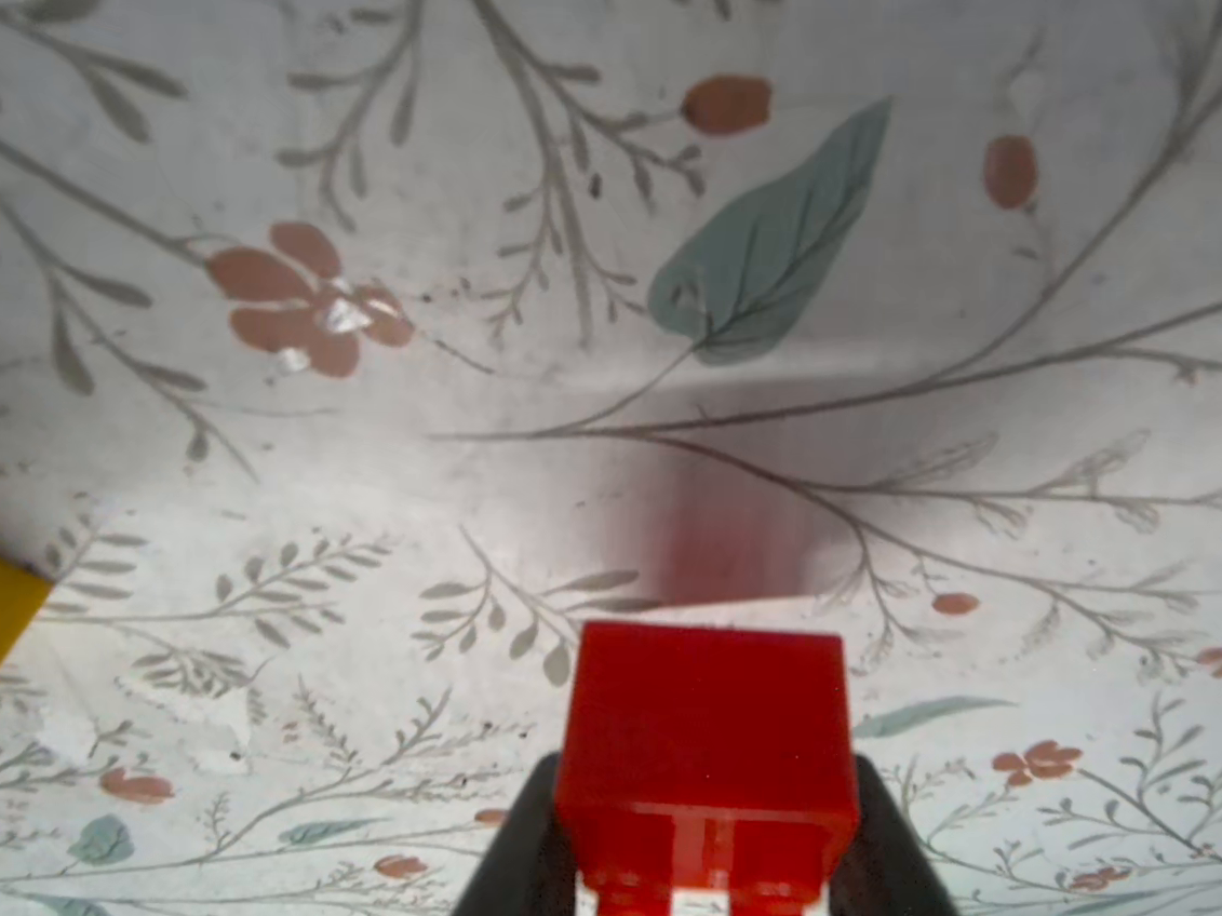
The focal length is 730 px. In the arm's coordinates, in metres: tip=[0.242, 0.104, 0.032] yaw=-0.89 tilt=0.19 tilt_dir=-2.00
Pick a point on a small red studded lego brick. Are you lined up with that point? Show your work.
Small red studded lego brick: pixel (708, 742)
Spot straight below the gripper: (717, 797)
Offset right in the picture ≈ -0.001 m
Offset up in the picture ≈ 0.016 m
Picture right, in the arm's axes = (cos(yaw), sin(yaw)) = (cos(-0.89), sin(-0.89)) = (0.629, -0.777)
Picture up, in the arm's axes = (-sin(yaw), cos(yaw)) = (0.777, 0.629)
Move = offset right × picture right + offset up × picture up = -0.001 × (0.629, -0.777) + 0.016 × (0.777, 0.629) = (0.012, 0.011) m
Goal = tip + move = (0.242, 0.104) + (0.012, 0.011) = (0.254, 0.115) m
Length of the move = √(0.012² + 0.011²) = 0.016 m
Lined up (within 0.02 m)? 0.016 < 0.02, so yes
